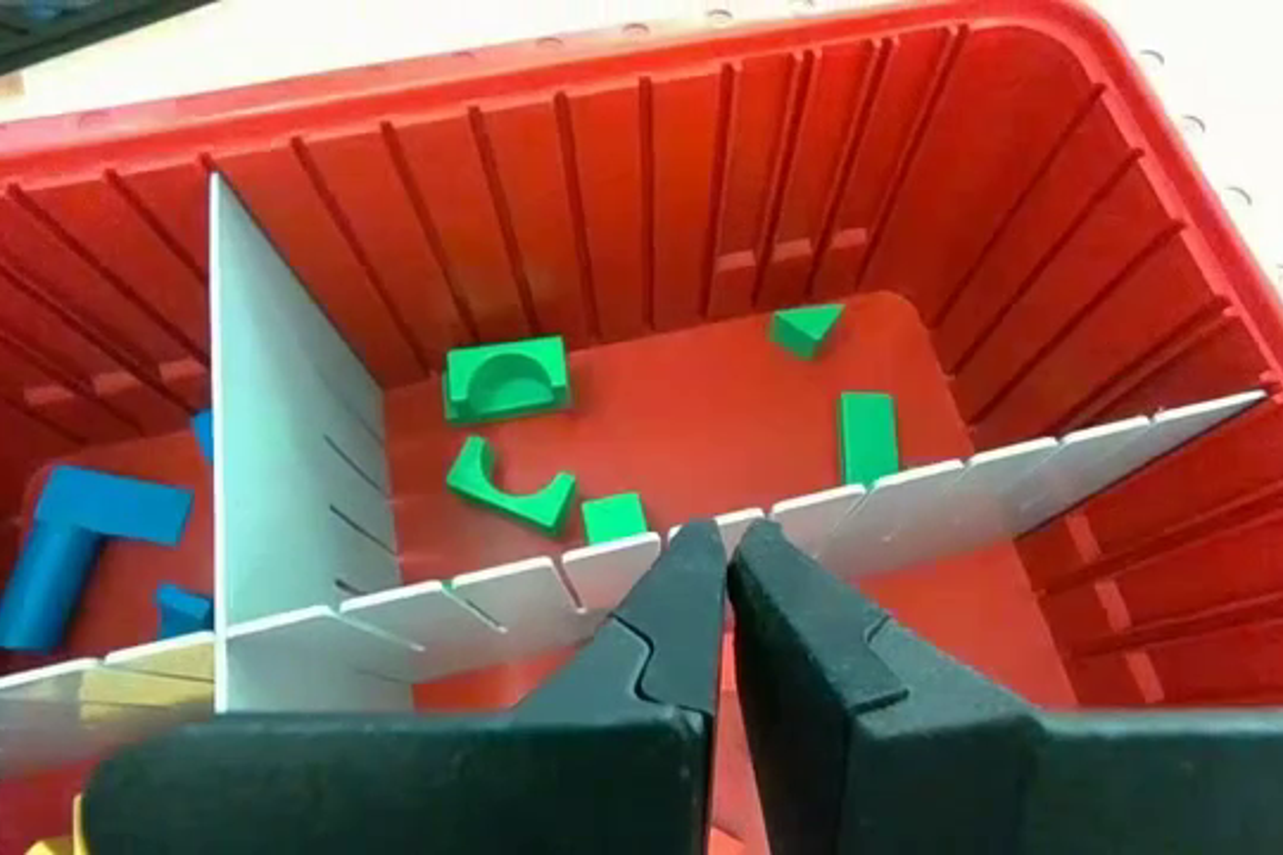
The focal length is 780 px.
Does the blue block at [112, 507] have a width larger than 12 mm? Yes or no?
yes

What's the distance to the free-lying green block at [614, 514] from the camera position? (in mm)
304

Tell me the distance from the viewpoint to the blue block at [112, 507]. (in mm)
297

